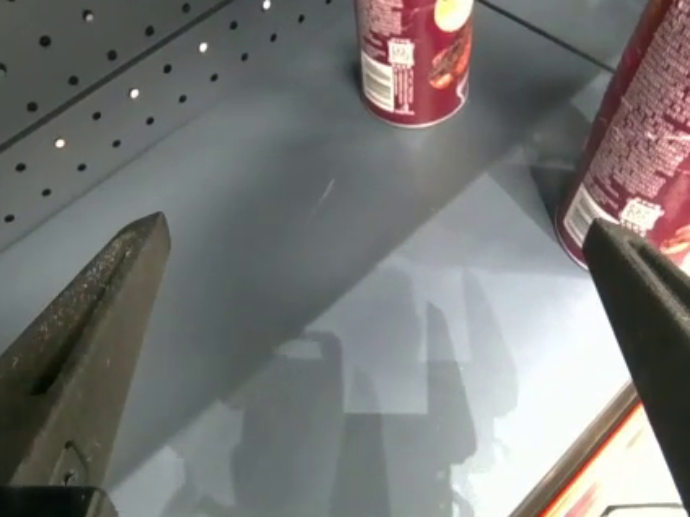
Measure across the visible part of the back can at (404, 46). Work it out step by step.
True size ≈ 6.1 cm
Endpoints: (358, 46), (472, 46)
Size in the image = 472 - 358 = 114 px
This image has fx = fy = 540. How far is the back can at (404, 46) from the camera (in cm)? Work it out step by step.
Depth = focal length * true size / size in the image = 540 * 6.1 / 114 = 28.9 cm
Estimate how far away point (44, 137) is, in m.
0.288
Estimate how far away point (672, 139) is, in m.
0.193
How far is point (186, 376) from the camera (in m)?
0.261
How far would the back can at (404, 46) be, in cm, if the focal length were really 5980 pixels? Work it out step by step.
Depth = focal length * true size / size in the image = 5980 * 6.1 / 114 = 320.0 cm
